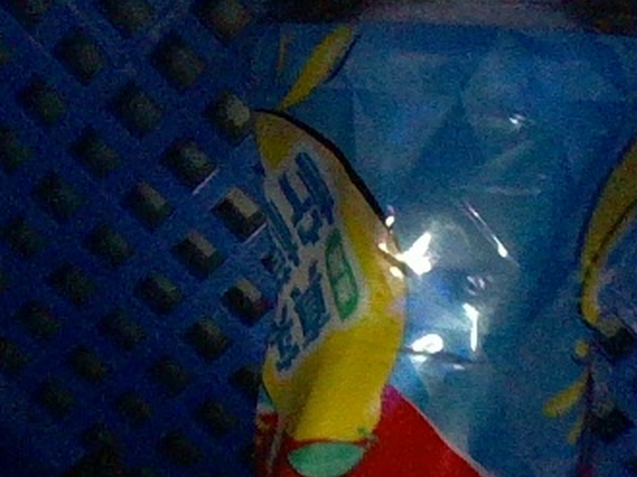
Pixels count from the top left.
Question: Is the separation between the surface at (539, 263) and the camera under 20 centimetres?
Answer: yes

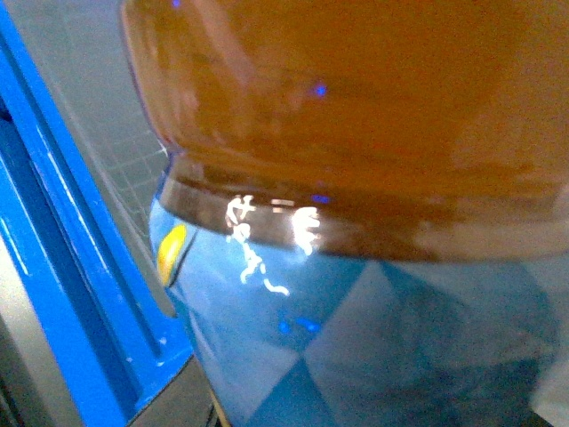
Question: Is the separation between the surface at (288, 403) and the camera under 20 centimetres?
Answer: yes

